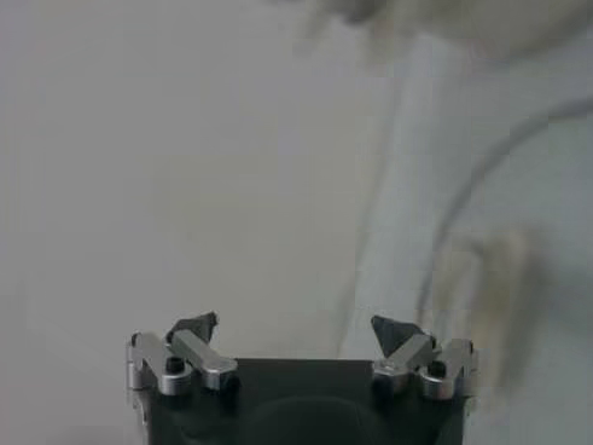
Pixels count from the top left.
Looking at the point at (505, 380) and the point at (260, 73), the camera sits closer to the point at (505, 380).
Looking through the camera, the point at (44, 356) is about 62 centimeters away.
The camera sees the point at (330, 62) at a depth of 63 centimeters.
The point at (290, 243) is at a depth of 64 centimeters.
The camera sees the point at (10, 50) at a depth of 59 centimeters.
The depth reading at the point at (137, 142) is 61 centimeters.
